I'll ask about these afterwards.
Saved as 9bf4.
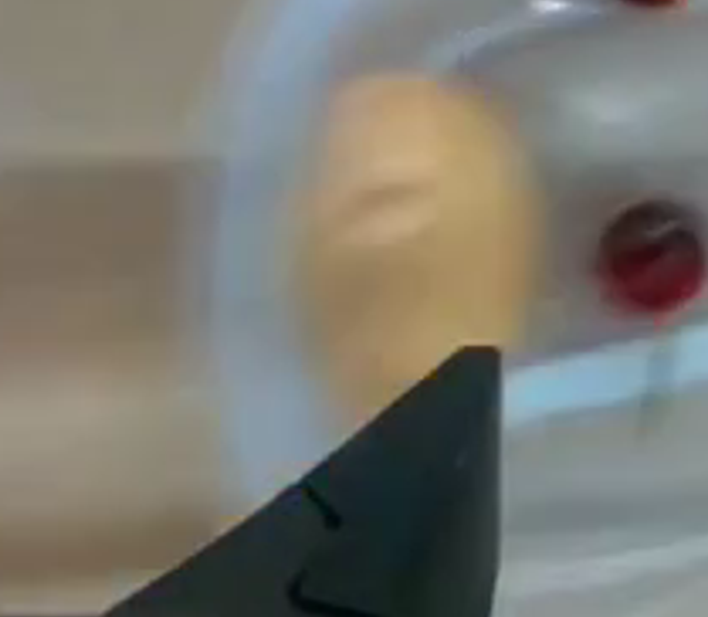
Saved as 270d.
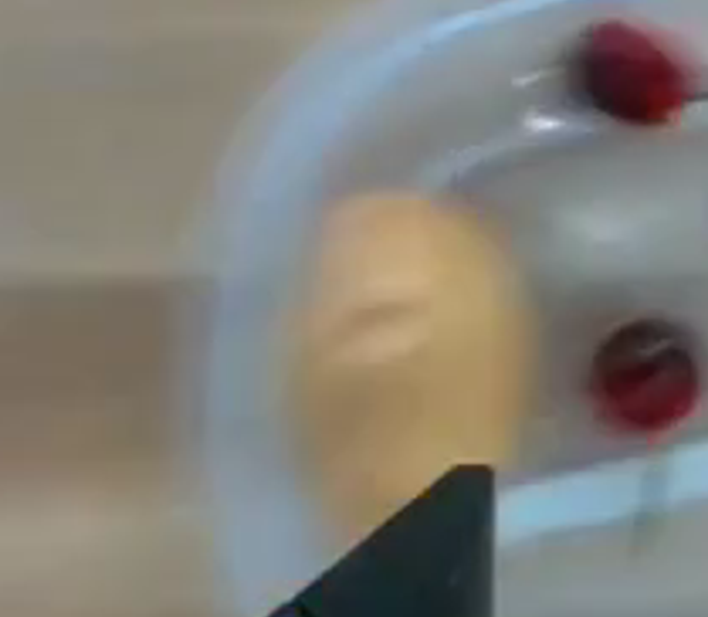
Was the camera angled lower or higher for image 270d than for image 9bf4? higher
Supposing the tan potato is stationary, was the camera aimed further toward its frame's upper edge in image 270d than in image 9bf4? yes
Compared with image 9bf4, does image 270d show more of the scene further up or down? up
